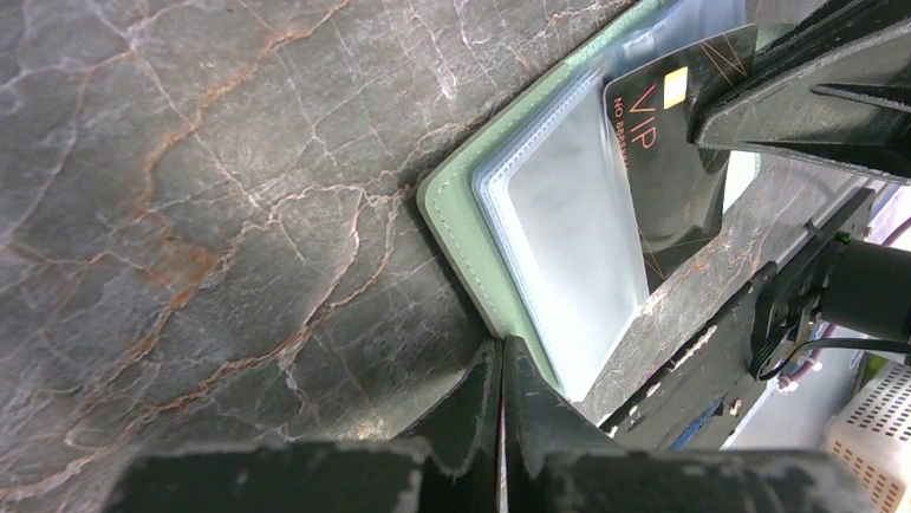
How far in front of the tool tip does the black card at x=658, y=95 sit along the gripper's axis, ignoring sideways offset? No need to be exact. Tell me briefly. 6cm more.
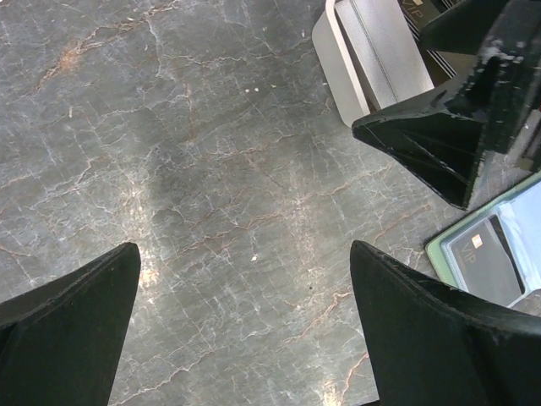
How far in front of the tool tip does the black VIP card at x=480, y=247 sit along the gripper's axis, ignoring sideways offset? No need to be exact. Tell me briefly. 9cm more.
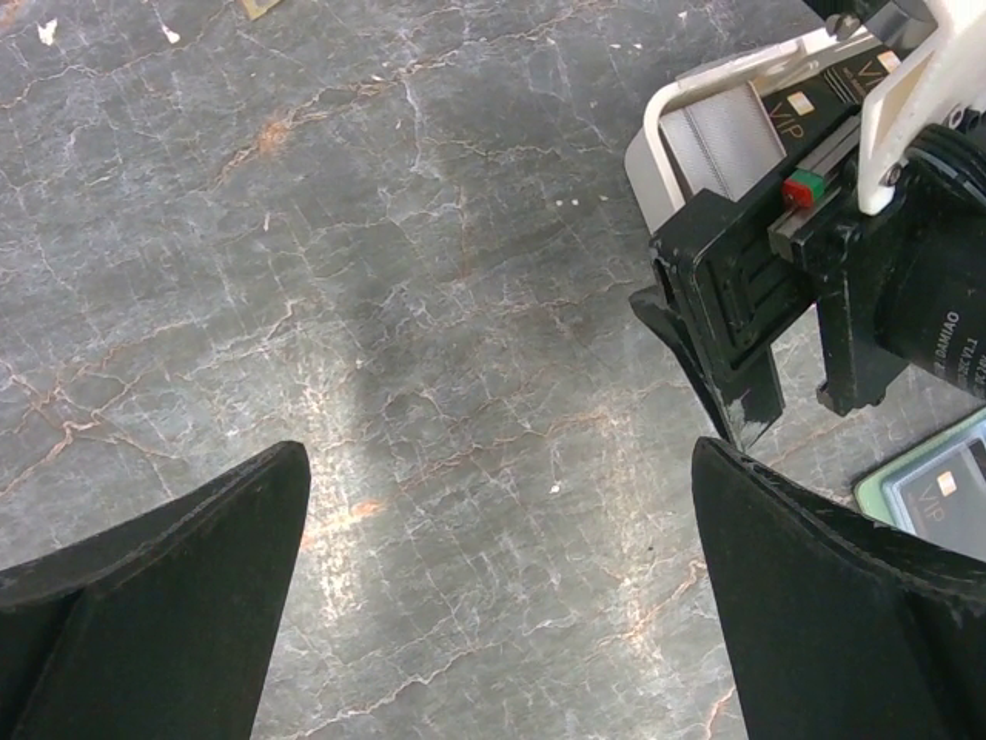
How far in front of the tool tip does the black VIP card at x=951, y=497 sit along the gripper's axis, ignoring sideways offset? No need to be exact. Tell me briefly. 8cm more.
